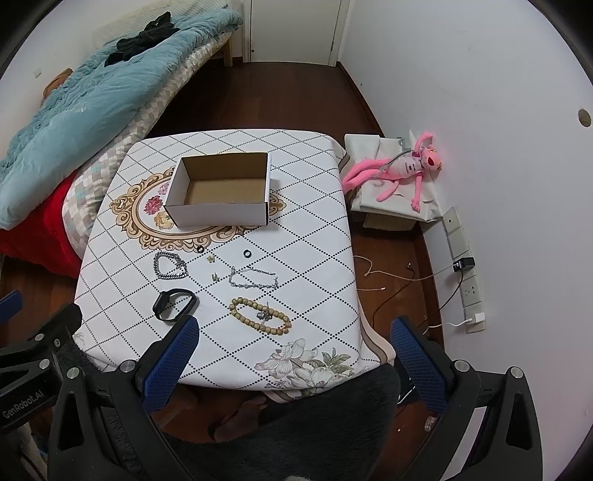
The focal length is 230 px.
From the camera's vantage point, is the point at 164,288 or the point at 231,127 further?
the point at 231,127

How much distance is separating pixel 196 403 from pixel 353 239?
2.801ft

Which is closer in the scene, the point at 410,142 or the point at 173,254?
the point at 173,254

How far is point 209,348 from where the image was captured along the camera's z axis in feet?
1.02

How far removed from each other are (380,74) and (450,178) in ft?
2.91

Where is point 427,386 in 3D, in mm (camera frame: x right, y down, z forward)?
(51, 52, 66)

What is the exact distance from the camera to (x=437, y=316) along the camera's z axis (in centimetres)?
73.7

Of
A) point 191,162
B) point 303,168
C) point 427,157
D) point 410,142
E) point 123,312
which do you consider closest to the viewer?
point 123,312

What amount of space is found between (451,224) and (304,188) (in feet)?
1.92

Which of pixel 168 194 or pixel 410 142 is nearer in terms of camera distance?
pixel 168 194

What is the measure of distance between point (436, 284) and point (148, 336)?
0.92 meters

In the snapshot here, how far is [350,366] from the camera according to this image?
0.32 meters

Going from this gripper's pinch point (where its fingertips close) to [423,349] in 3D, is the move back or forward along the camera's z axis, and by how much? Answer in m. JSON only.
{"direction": "back", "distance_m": 0.055}

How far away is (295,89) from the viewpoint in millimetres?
1415

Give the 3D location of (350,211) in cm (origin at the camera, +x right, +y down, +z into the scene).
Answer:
(20.4, -14.8, 82.1)

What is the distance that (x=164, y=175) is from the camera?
0.44m

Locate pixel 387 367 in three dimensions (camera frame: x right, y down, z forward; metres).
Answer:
(0.164, 0.207, 0.346)

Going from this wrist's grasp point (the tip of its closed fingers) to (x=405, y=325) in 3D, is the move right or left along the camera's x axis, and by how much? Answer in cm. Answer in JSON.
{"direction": "right", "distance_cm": 4.9}

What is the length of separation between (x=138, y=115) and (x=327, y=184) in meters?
0.68

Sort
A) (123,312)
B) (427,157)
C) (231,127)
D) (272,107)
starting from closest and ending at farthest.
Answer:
(123,312) → (427,157) → (231,127) → (272,107)

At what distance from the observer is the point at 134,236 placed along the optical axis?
0.37 meters

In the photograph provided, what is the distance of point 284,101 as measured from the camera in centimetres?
132.0

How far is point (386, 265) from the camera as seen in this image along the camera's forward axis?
87.5 centimetres

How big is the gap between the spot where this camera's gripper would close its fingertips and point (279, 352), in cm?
22.5

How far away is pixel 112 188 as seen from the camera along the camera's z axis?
413 millimetres

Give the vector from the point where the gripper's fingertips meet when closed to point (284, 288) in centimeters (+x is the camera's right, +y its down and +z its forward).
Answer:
(-1.8, 2.2, 23.4)

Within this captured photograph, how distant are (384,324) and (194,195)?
0.75 metres
